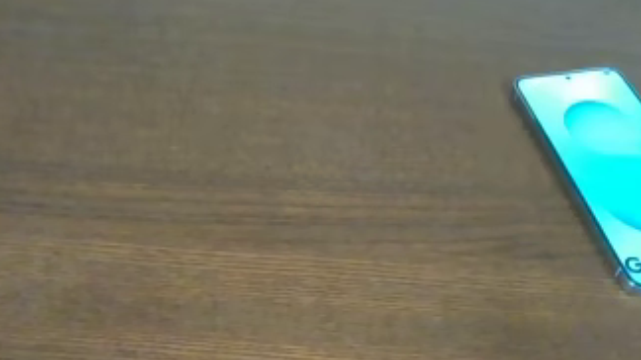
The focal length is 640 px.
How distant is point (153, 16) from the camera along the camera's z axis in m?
0.41

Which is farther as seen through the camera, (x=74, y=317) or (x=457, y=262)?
(x=457, y=262)

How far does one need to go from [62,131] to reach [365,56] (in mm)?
177

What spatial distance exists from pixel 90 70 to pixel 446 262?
228 mm

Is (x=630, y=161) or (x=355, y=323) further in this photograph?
(x=630, y=161)

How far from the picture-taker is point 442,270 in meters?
0.29

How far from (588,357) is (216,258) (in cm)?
16.7

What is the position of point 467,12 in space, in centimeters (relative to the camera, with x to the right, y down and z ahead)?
(10.0, -11.3, 43.0)

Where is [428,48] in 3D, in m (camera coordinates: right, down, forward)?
(0.068, -0.082, 0.401)

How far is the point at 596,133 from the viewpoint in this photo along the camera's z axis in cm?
34.5

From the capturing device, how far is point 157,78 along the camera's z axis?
0.37 m

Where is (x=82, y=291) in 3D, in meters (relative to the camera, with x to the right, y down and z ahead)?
(-0.101, 0.048, 0.278)

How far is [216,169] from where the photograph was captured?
0.33m

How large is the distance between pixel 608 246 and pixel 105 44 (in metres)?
0.30

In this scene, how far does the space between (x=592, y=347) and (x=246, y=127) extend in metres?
0.20

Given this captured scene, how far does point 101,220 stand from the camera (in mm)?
303

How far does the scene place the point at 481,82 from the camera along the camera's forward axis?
0.38 m

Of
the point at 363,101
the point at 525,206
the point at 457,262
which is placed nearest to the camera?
the point at 457,262

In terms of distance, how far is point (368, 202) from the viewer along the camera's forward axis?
31.7cm

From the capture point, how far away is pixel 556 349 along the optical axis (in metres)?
0.27

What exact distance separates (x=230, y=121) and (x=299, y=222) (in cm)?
7.7

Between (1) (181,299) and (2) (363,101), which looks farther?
(2) (363,101)

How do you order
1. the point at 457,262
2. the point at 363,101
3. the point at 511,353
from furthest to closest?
the point at 363,101 > the point at 457,262 > the point at 511,353
